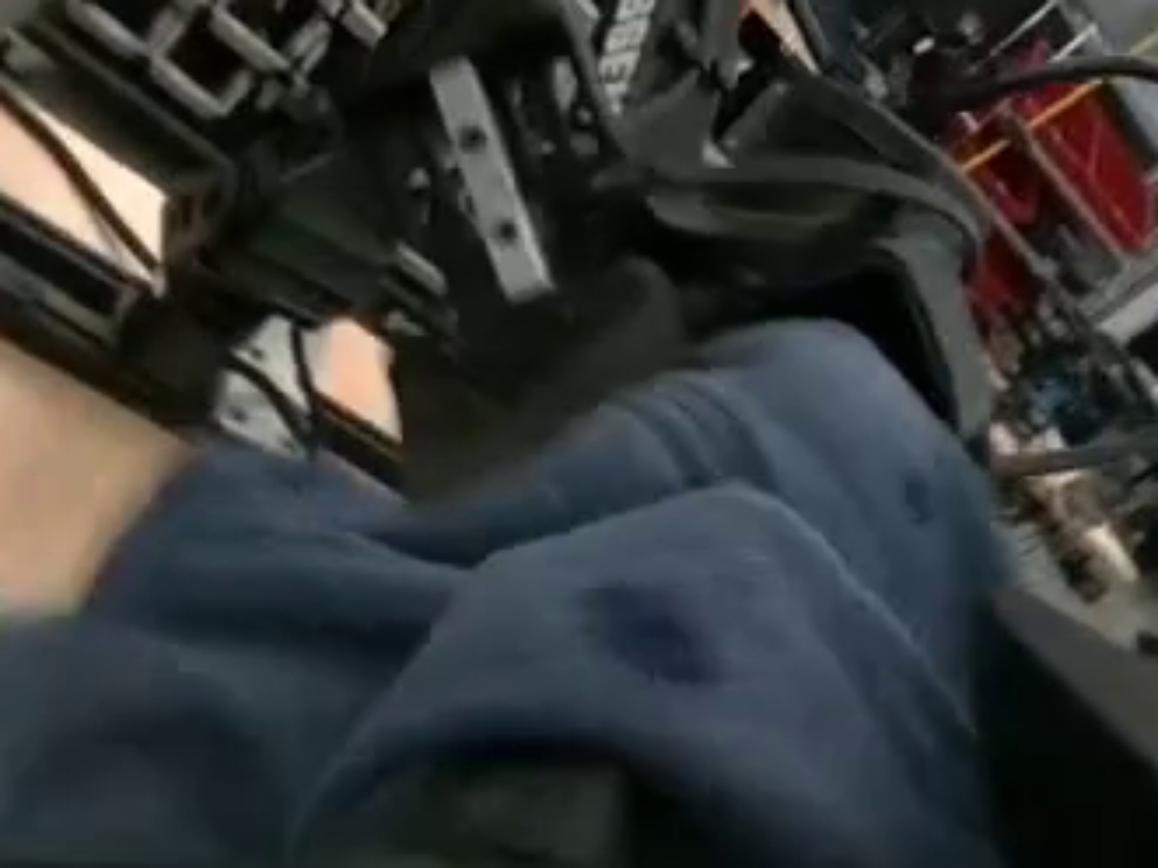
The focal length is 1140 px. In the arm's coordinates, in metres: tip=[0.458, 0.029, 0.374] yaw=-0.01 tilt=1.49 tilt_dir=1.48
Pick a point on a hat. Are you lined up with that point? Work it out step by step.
Hat: pixel (638, 645)
Going straight down, the gripper lands at: (820, 634)
Error right in the picture ≈ -0.020 m
Error up in the picture ≈ -0.017 m
Picture right, in the arm's axes = (cos(yaw), sin(yaw)) = (cos(-0.01), sin(-0.01)) = (1.000, -0.010)
Picture up, in the arm's axes = (-sin(yaw), cos(yaw)) = (0.010, 1.000)
Move = error right * picture right + error up * picture up = -0.020 * (1.000, -0.010) + (-0.017) * (0.010, 1.000) = (-0.020, -0.017) m
Target = tip + move = (0.458, 0.029) + (-0.020, -0.017) = (0.438, 0.012) m
Length of the move = sqrt((-0.020)^2 + (-0.017)^2) = 0.026 m
Lined up (within 0.02 m)? 0.026 >= 0.02, so no
